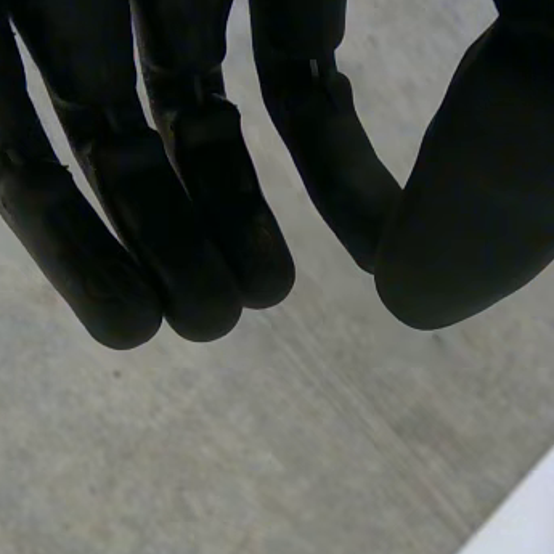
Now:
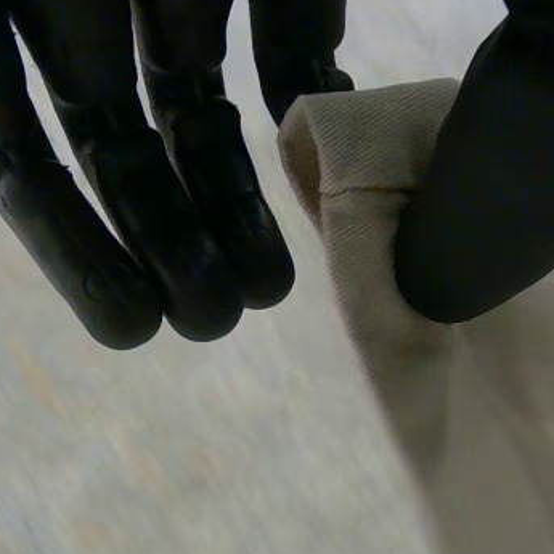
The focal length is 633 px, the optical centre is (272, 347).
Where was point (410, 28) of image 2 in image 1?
out of view
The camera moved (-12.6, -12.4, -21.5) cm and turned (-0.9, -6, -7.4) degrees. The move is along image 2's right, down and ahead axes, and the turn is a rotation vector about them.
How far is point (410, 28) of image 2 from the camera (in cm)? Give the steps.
Match in image 1: out of view, so can't triangulate
Estimated depth ≈ 71.5 cm
